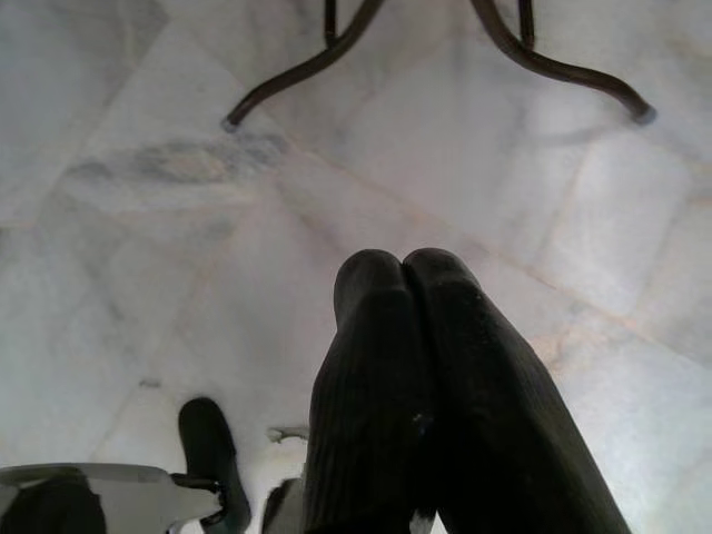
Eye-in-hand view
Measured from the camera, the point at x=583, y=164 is 650 millimeters away.
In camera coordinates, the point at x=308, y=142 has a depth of 696 millimeters.
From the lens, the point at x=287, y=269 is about 668 millimeters away.
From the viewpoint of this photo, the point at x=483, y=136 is 670 millimeters away.
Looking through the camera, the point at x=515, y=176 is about 658 millimeters away.
